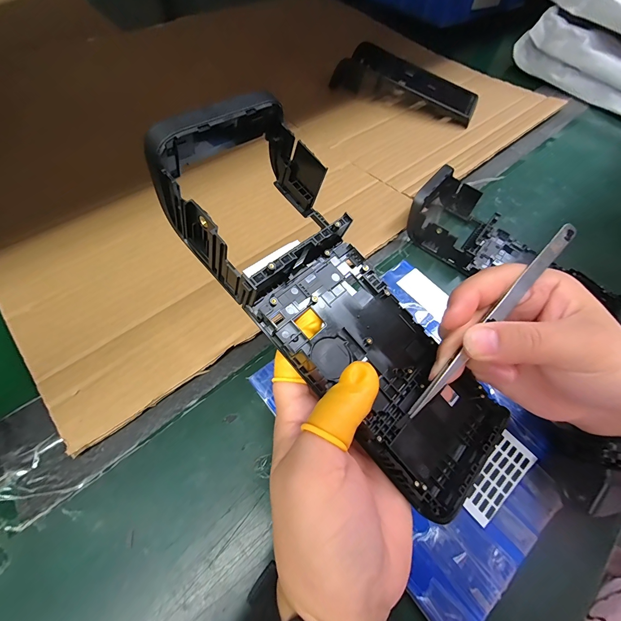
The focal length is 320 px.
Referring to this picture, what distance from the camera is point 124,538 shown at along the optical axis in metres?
0.196

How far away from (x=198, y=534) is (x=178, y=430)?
65 mm

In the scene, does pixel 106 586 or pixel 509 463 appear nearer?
pixel 106 586

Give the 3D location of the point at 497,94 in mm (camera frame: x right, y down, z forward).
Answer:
(312, -361, 533)

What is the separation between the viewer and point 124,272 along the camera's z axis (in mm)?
286

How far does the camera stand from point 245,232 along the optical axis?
32.6cm

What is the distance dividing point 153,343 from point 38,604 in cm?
16.0

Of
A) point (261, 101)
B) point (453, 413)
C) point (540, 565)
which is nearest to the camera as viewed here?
point (261, 101)

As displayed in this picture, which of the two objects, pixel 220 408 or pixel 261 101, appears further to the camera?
pixel 220 408

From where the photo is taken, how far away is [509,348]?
146mm

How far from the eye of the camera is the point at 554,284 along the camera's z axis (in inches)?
6.41

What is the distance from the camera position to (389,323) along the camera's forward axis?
7.21 inches

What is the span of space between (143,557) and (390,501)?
157mm

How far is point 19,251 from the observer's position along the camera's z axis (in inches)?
11.75

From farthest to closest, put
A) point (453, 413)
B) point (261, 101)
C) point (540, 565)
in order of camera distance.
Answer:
point (540, 565) > point (453, 413) > point (261, 101)

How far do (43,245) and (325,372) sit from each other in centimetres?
31.4

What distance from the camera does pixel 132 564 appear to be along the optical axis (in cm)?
19.1

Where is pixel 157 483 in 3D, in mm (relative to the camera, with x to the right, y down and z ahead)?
(-101, 115, 211)

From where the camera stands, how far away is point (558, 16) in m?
0.505

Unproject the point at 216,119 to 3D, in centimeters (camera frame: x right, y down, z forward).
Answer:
(-4.2, -8.6, 14.3)

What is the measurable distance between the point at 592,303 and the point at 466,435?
9.3 cm

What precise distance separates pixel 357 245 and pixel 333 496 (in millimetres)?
246
